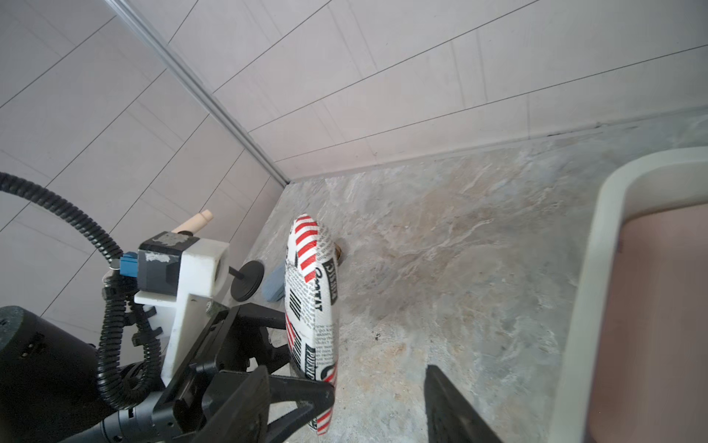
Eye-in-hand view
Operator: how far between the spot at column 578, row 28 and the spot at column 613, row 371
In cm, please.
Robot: about 41.4 cm
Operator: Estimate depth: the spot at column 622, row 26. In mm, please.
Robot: about 323 mm
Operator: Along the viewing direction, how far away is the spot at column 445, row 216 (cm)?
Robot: about 47.2 cm
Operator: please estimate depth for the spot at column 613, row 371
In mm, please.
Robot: about 160 mm
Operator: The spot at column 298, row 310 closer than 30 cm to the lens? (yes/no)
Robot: yes
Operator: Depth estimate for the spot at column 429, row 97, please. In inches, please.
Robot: about 18.9 in
